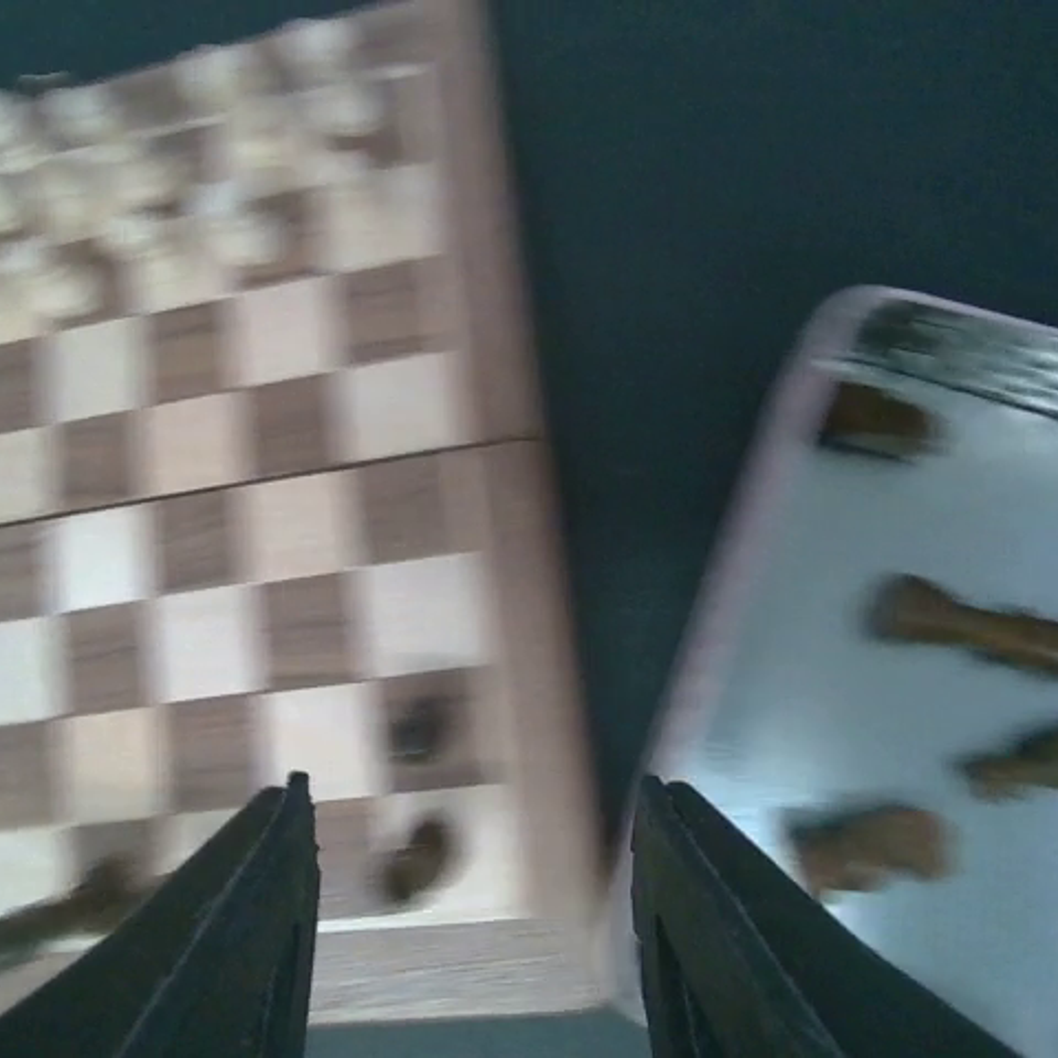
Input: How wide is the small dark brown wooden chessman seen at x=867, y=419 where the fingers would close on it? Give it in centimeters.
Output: 1.6 centimetres
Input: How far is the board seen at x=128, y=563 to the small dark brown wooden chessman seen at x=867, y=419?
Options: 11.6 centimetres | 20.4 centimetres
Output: 20.4 centimetres
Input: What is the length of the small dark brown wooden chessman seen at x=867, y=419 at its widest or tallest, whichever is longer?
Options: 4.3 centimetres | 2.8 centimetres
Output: 2.8 centimetres
